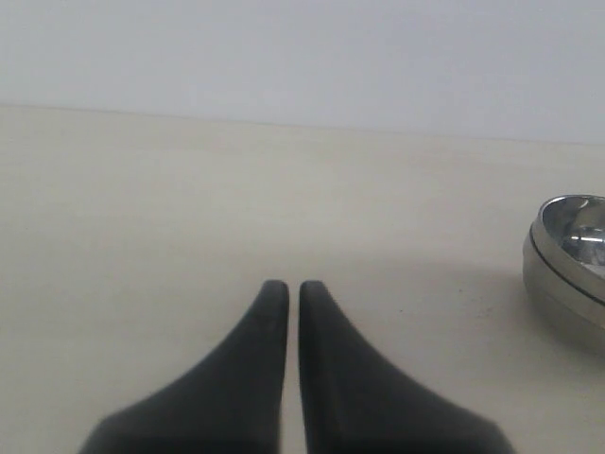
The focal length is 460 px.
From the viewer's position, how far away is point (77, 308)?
0.355 meters

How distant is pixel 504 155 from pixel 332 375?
65.2 centimetres

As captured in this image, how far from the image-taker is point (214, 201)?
0.489m

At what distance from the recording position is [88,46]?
2.014ft

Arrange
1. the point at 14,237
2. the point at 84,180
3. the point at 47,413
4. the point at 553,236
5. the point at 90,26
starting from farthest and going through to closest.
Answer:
1. the point at 90,26
2. the point at 84,180
3. the point at 14,237
4. the point at 553,236
5. the point at 47,413

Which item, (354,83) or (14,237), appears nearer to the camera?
(14,237)

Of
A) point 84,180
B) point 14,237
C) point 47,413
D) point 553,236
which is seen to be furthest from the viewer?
point 84,180

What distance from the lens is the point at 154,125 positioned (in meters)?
0.642

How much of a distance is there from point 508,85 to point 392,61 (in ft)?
0.557

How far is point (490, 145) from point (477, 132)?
0.029 meters

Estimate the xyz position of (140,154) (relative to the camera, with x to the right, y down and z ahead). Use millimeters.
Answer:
(-194, -62, 567)

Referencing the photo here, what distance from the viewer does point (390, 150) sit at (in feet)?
2.094

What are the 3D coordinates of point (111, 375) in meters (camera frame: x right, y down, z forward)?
(-0.126, 0.112, 0.311)

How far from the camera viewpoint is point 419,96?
0.664 metres

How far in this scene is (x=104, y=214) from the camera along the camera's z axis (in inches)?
17.92

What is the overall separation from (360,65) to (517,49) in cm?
20.9

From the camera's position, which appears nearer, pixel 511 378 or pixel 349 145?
pixel 511 378

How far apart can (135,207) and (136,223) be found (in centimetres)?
2.9

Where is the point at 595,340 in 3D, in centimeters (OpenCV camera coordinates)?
(20.5, 9.4, 32.8)

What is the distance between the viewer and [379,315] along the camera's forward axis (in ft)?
1.209

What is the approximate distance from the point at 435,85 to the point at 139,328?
0.510m

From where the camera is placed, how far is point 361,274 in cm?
40.7
